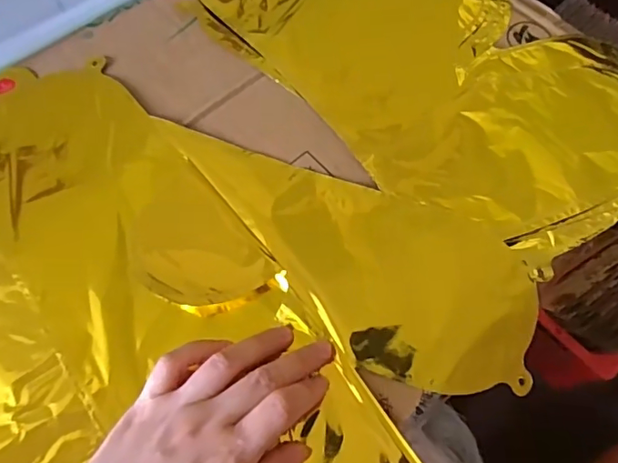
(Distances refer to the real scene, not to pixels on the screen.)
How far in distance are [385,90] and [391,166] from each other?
6.8 centimetres

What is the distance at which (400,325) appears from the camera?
31.3 cm

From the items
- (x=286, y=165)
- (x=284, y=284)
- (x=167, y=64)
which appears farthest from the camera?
(x=167, y=64)

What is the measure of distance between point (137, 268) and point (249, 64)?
174mm

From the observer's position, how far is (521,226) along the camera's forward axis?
327mm

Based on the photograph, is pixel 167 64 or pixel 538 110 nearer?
pixel 538 110

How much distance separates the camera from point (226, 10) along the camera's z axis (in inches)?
16.49

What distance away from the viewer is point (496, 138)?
1.152ft

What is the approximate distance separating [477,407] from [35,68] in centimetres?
122.2

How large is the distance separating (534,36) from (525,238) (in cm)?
18.2

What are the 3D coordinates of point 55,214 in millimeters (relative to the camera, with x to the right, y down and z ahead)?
(-164, -13, 354)

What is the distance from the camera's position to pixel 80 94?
15.58 inches

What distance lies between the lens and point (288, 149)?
0.364m

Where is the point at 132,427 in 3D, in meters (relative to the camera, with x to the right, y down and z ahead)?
(-0.083, 0.092, 0.268)

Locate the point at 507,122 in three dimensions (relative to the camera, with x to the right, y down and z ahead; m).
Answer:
(0.147, -0.081, 0.357)

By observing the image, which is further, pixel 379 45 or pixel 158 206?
pixel 379 45

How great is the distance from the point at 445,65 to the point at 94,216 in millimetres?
274

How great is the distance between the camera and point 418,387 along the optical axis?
30.4 cm

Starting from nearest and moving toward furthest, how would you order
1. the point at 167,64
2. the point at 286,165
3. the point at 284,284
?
the point at 284,284, the point at 286,165, the point at 167,64

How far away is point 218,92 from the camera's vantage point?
38.6 centimetres

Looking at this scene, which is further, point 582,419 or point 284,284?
point 582,419

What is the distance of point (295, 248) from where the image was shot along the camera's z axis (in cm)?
33.6

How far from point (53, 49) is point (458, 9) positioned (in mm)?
335
